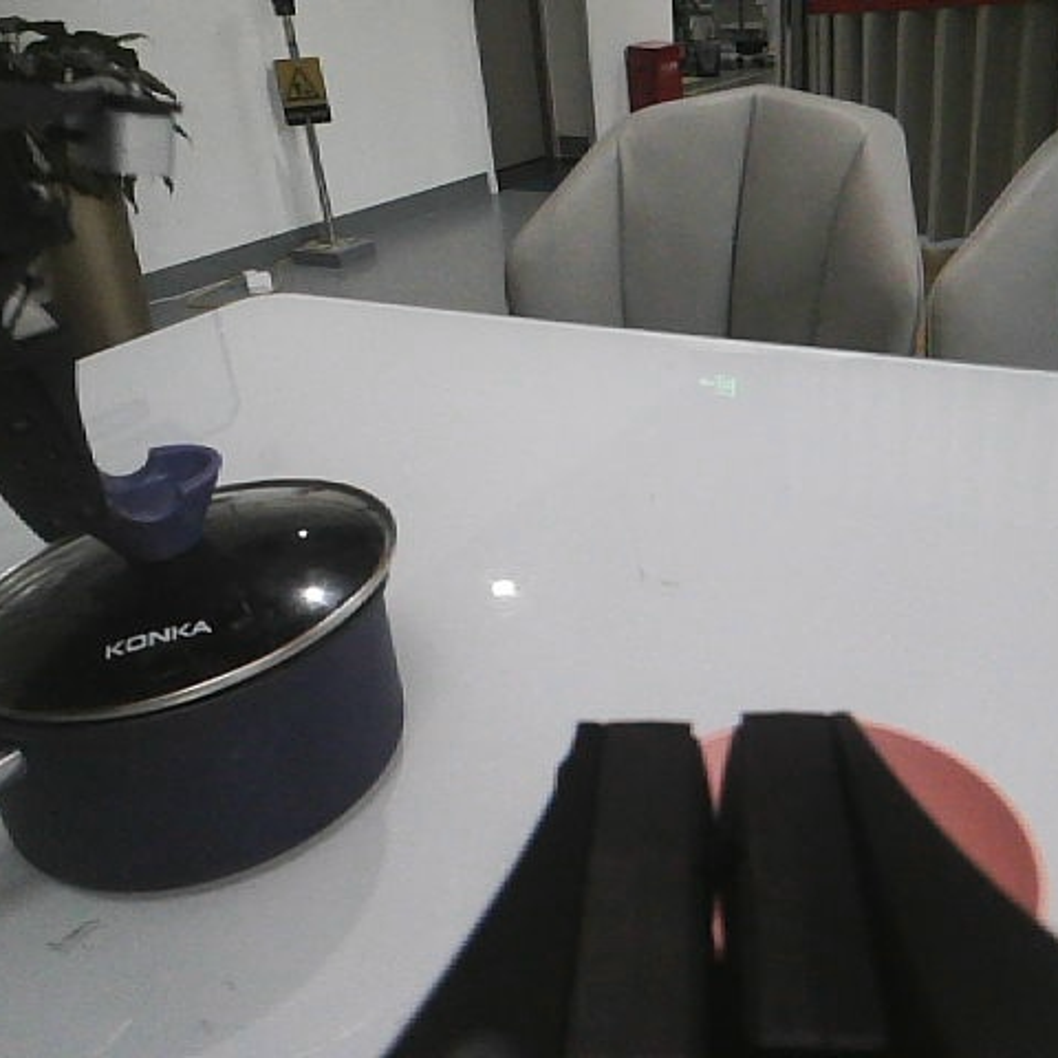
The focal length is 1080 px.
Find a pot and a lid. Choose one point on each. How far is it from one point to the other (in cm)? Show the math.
Pot: pixel (199, 704), depth ~ 38.0 cm
Lid: pixel (102, 638), depth ~ 40.8 cm
Offset in the image plane ~ 5.2 cm
Depth offset = 40.8 - 38.0 = 2.8 cm
Straight-line distance = sqrt(offset in the image plane**2 + depth offset**2) = sqrt(5.2**2 + 2.8**2) = 5.9 cm
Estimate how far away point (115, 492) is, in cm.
42.1
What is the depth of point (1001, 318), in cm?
108.2
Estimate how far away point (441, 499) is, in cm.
71.2
